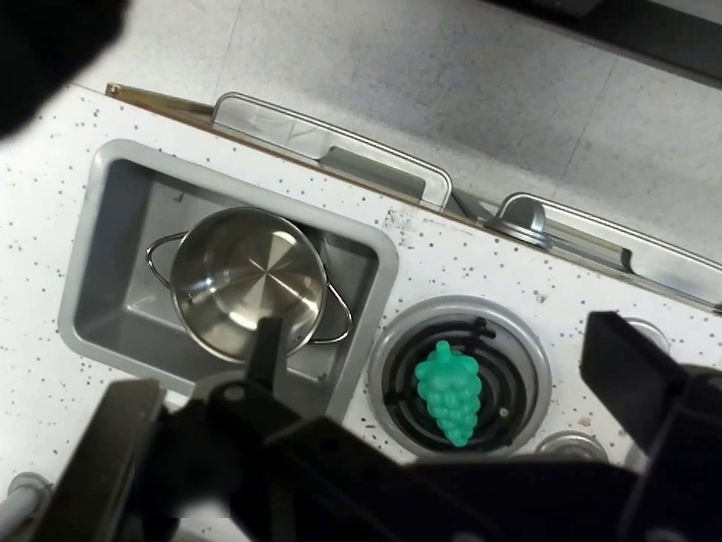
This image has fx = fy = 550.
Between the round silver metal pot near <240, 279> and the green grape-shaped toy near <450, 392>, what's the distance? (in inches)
about 8.2in
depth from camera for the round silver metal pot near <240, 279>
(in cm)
about 48.5cm
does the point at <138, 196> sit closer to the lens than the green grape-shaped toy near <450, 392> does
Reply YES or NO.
NO
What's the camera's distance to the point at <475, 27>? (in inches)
about 37.4in
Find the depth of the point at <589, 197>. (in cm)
about 98.9cm
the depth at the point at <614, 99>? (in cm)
about 95.4cm
